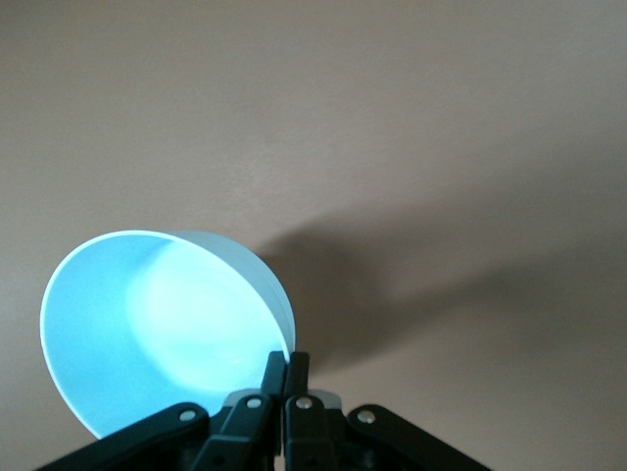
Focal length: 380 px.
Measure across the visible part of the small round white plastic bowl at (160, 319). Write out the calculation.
Physical size: about 11.0 cm
Edges: (43, 348), (286, 297)
Size in the image = sqrt((286 - 43)^2 + (348 - 297)^2) = 248 px
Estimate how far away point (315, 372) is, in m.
0.313
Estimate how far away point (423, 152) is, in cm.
28.0
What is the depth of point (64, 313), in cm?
17.4
